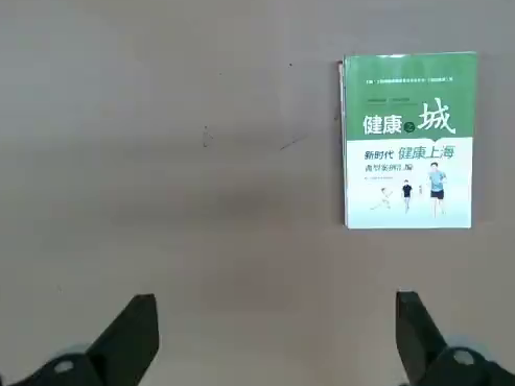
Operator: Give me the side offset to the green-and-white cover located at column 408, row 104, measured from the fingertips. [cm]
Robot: 15.0 right
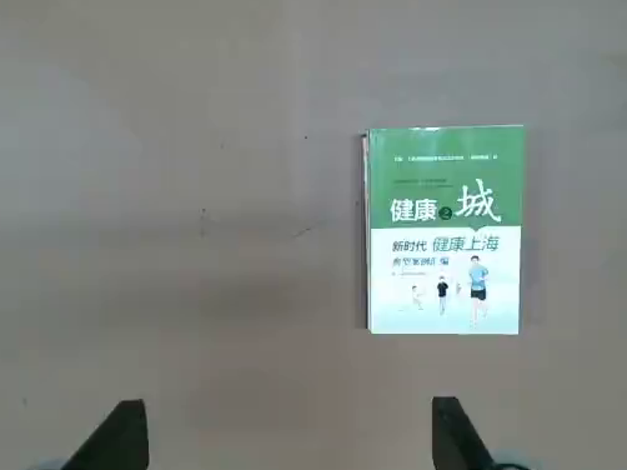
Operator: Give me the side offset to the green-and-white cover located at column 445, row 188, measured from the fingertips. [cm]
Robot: 14.9 right
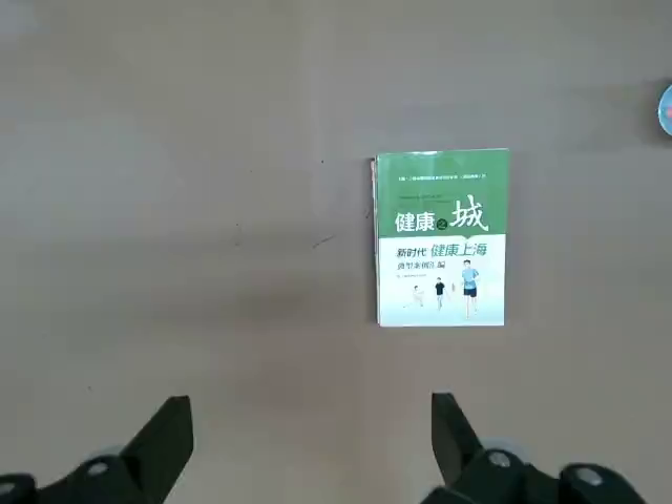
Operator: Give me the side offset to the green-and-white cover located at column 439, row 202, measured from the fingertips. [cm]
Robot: 14.3 right
